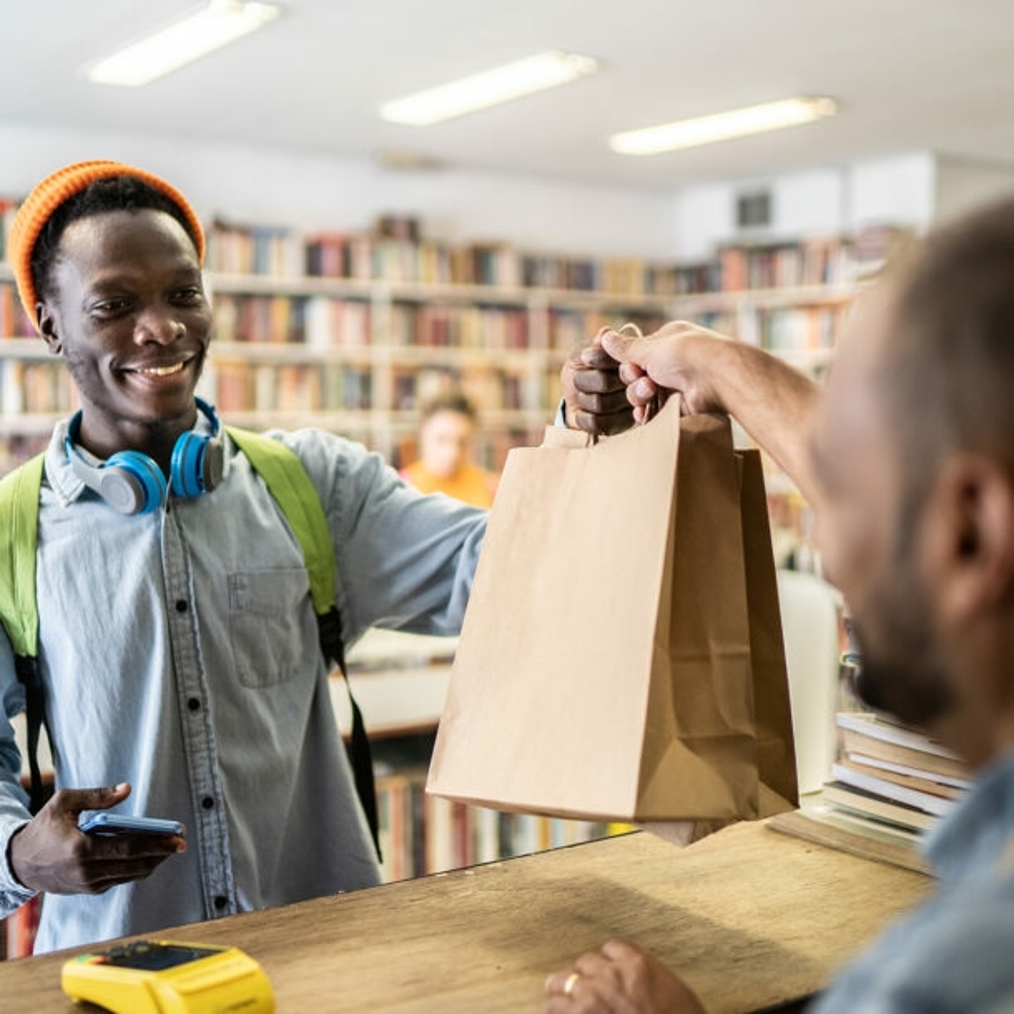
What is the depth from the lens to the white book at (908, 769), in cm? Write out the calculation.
Edge pixels: (848, 756), (969, 785)
Physical span parallel to the image plane ≈ 13.2 cm
Apparent span = √((969 - 848)² + (785 - 756)²) = 124 px
Focal length ≈ 1250 px
Depth = focal length × physical span / apparent span = 1250 × 13.2 / 124 = 133.1 cm
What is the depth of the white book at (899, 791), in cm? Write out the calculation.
Edge pixels: (833, 766), (950, 807)
Physical span parallel to the image plane ≈ 13.2 cm
Apparent span = √((950 - 833)² + (807 - 766)²) = 124 px
Depth = focal length × physical span / apparent span = 1250 × 13.2 / 124 = 133.1 cm
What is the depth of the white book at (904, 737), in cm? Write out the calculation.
Edge pixels: (837, 719), (955, 757)
Physical span parallel to the image plane ≈ 13.3 cm
Apparent span = √((955 - 837)² + (757 - 719)²) = 124 px
Depth = focal length × physical span / apparent span = 1250 × 13.3 / 124 = 134.1 cm
